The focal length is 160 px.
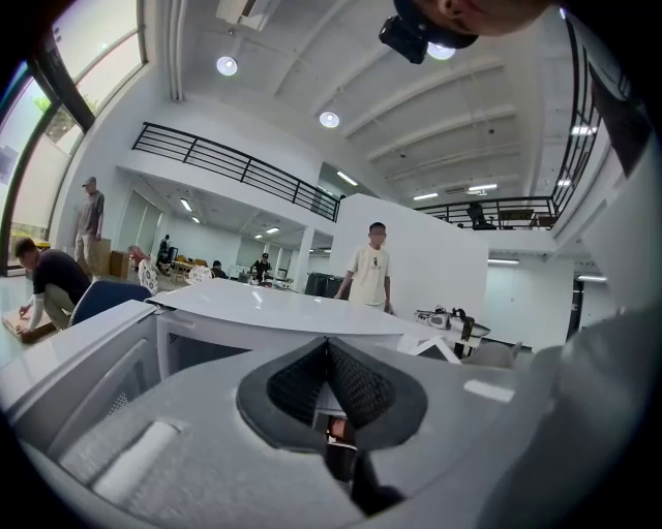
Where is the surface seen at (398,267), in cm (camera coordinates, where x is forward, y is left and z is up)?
(277.9, -127.7, -7.5)

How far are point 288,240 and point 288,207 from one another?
1995mm

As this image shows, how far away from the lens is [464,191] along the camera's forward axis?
15.696 ft

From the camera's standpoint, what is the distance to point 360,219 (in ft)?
12.449

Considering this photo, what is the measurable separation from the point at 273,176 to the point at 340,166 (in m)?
2.301

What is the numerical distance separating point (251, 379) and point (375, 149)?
256.16 inches

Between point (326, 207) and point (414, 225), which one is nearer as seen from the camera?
point (414, 225)

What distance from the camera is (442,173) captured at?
4.710 meters

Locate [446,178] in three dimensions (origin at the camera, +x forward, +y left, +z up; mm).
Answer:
(4861, -4553, 3346)

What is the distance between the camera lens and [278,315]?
206 millimetres

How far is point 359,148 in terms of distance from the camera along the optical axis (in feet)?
16.109

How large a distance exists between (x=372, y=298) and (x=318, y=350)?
1860 millimetres

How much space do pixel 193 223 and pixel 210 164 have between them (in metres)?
3.169

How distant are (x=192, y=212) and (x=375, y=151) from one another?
6.687 m

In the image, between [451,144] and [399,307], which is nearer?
[399,307]

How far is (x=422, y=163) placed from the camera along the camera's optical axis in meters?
4.640

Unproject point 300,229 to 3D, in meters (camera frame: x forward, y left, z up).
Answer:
(4.608, 0.903, 1.006)

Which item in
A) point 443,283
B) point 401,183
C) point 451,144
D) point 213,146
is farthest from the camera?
point 401,183

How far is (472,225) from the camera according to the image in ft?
10.863

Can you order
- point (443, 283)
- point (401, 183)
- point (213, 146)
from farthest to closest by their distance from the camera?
point (401, 183) > point (213, 146) > point (443, 283)

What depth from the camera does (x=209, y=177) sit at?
2822 mm

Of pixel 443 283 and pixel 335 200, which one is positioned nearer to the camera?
pixel 443 283

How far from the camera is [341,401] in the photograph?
0.259ft
